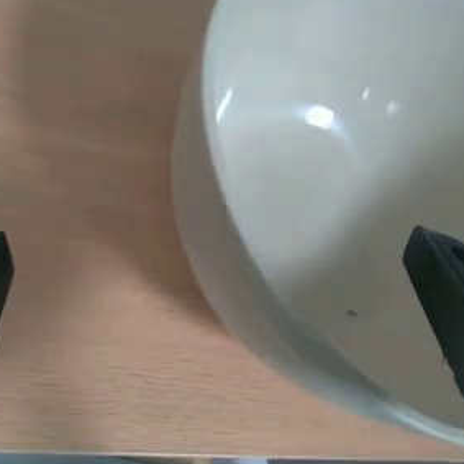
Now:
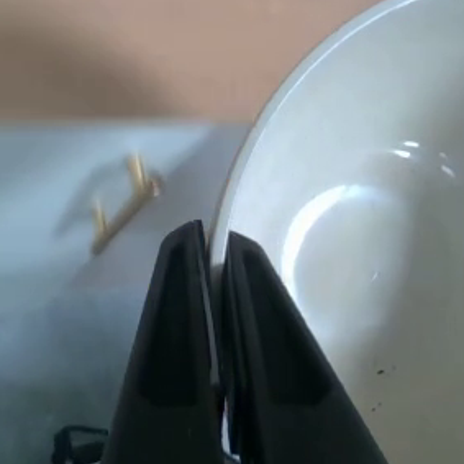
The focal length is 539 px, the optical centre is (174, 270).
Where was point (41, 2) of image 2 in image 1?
[111, 264]
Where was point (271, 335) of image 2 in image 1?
on the gripper
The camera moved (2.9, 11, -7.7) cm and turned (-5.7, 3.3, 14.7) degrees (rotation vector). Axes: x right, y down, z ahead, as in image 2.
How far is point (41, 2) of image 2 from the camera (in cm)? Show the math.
Same point in image 1: (111, 264)
Lens distortion: small
Corrected for the turn = (111, 264) rotated by (5.7, -3.3, -14.7) degrees = (73, 231)
Parallax in y = 231 - 2 = 229 px
Pixels from centre = 231 - 270 = -39 px
Depth = (focal length × move down - pixels from centre × move ahead) / parallax = (539 × 11 - (-39) × (-7.7)) / 229 = (5929 - 300.3) / 229 = 5628.7 / 229 = 24.6 cm
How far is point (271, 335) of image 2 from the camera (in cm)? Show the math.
Same point in image 1: it moves with the camera, so can't triangulate
Depth ≈ 9.0 cm
